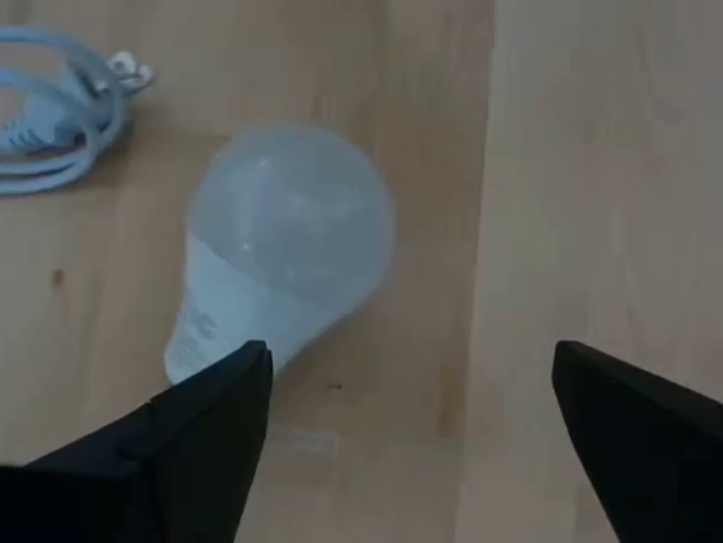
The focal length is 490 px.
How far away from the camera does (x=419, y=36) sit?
0.19m

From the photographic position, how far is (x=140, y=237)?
0.17 meters

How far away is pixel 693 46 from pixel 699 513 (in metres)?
0.20

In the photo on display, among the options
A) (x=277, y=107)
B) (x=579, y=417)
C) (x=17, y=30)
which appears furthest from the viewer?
(x=277, y=107)

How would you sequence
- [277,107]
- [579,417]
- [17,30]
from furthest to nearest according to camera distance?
[277,107] → [17,30] → [579,417]

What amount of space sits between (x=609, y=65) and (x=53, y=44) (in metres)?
0.20

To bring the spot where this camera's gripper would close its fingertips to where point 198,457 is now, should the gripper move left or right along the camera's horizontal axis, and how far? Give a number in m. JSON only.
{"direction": "left", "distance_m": 0.035}

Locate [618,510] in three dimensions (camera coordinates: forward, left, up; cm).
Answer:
(8.3, -4.5, -4.2)

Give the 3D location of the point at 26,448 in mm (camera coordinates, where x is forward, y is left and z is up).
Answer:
(157, 109, -57)

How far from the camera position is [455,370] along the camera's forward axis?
0.557ft

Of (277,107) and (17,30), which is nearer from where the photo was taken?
(17,30)

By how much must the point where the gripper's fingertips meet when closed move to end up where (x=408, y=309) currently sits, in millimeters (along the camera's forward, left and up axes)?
(63, -5, 7)

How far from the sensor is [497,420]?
16.8 centimetres

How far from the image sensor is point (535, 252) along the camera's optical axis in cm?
17.8

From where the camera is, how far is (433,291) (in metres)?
0.17

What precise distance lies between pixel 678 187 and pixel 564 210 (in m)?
0.05

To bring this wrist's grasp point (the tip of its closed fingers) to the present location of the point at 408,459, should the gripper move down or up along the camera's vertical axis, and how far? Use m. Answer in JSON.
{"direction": "down", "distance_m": 0.044}

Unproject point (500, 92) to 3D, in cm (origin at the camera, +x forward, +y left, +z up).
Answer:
(18.6, -5.3, 6.8)

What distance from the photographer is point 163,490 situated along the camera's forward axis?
60 millimetres

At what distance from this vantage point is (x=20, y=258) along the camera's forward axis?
16.6 centimetres

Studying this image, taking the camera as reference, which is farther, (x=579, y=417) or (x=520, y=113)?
(x=520, y=113)

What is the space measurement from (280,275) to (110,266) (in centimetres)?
6.4

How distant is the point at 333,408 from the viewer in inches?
6.51

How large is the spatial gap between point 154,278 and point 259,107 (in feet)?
0.23

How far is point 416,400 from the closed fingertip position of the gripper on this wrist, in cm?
6.4

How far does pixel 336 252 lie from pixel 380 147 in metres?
0.05

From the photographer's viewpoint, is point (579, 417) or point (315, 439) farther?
point (315, 439)
